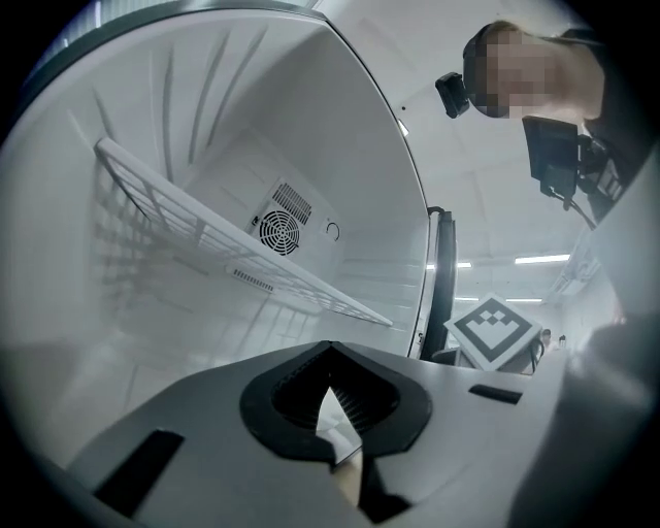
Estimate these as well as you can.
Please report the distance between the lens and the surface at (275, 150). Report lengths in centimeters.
Somewhere near 24.5 centimeters.
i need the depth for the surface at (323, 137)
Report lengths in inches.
The surface at (323, 137) sits about 8.1 inches away.
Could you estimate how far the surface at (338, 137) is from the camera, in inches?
That's 7.9 inches.
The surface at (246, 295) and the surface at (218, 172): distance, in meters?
They're about 0.203 meters apart.
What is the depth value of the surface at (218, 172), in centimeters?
18.8 centimeters from the camera.
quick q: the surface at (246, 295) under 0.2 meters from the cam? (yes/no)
no
